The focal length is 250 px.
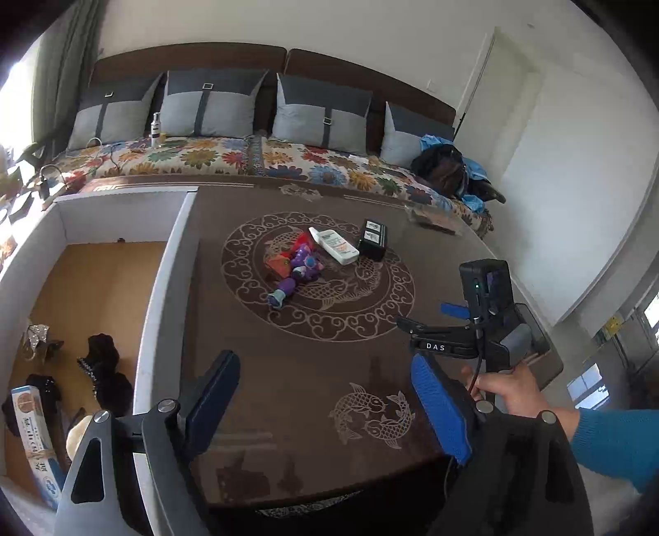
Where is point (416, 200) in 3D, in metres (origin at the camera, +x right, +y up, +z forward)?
(0.471, 0.428, 1.158)

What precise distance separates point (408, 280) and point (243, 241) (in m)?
0.328

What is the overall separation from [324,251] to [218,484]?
1.361 ft

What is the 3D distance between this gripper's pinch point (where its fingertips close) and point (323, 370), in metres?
0.195

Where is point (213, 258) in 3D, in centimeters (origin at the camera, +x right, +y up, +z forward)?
(-18.1, 4.5, 39.4)

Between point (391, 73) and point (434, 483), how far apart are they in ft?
6.324

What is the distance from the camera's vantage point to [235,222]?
1.563 ft

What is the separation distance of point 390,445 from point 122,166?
1.185 m

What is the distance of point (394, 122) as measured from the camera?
1.317 m

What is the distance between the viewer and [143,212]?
1.074 ft

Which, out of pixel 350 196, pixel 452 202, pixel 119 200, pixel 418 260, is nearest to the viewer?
pixel 119 200

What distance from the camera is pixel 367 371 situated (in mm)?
325

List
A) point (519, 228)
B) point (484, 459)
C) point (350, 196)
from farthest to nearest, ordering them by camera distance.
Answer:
point (519, 228) > point (350, 196) > point (484, 459)

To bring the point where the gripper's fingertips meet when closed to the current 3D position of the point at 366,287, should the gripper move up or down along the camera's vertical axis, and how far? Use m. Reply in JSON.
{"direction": "up", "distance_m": 0.032}

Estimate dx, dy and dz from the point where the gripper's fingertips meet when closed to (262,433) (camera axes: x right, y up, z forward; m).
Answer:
(-0.065, -0.124, 0.105)

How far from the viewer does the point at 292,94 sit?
3.527 feet

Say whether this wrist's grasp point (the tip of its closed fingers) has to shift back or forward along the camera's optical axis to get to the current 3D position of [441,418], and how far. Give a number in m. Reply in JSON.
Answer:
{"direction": "back", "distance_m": 0.050}

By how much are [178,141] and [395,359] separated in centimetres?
131.0

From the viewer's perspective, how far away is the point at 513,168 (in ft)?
6.069

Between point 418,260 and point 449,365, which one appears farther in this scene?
point 418,260

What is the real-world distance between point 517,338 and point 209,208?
1.915ft

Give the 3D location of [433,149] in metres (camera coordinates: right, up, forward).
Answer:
(0.685, 0.842, 1.293)

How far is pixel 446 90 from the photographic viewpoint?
4.362 ft

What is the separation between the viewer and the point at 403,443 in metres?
0.260

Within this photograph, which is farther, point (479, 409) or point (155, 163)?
point (155, 163)

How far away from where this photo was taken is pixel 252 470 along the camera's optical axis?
0.666 feet

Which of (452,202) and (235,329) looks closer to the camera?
(235,329)
